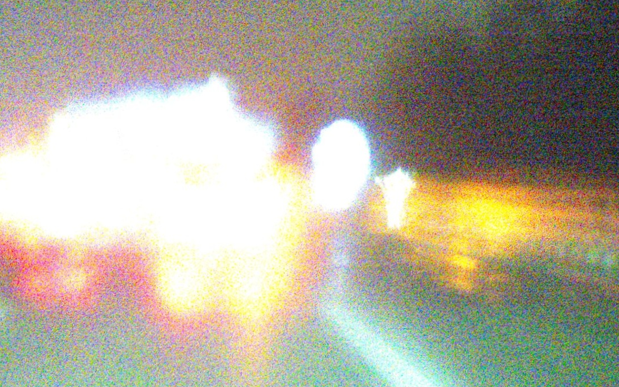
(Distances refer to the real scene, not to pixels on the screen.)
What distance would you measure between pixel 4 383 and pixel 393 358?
3845mm

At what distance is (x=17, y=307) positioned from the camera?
2138cm

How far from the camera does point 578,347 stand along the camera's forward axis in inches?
685

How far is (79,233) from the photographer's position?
5120 cm

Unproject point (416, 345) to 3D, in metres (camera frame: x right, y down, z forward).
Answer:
(0.97, 1.37, 17.46)

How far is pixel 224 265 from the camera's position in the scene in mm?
33108

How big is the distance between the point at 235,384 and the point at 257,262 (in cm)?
1914

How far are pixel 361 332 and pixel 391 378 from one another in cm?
460

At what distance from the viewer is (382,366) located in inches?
623

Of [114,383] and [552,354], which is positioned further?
[552,354]

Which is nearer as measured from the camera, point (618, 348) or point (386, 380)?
point (386, 380)

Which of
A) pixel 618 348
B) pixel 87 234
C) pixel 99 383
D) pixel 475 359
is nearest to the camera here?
pixel 99 383

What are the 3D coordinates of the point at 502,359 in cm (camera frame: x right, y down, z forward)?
(165, 141, 1653)

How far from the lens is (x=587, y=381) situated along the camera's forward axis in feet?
50.3

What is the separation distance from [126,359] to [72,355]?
2.89 ft

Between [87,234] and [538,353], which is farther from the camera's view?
[87,234]

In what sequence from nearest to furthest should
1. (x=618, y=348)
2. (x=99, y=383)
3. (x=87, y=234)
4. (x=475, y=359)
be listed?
(x=99, y=383)
(x=475, y=359)
(x=618, y=348)
(x=87, y=234)

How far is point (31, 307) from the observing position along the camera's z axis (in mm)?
21562

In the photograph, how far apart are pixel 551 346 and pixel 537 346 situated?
0.13 metres

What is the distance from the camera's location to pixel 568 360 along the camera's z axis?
16643 millimetres

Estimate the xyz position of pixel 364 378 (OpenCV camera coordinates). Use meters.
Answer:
(0.42, 1.40, 14.65)

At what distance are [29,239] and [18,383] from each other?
37469 mm

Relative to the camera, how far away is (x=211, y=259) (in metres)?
33.2
